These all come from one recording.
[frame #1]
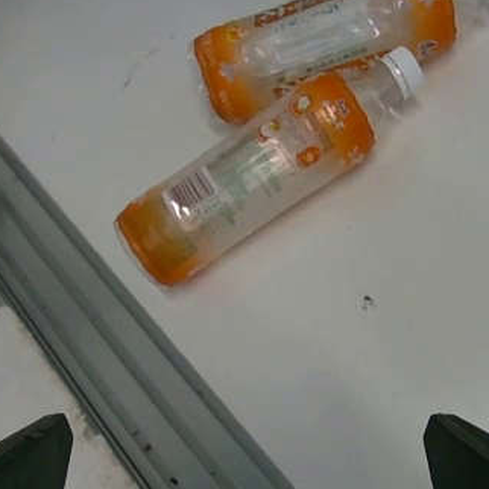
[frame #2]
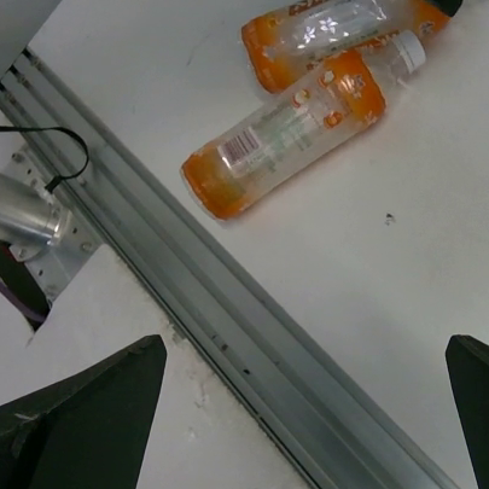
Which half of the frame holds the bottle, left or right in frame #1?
right

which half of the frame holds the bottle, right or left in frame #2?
right

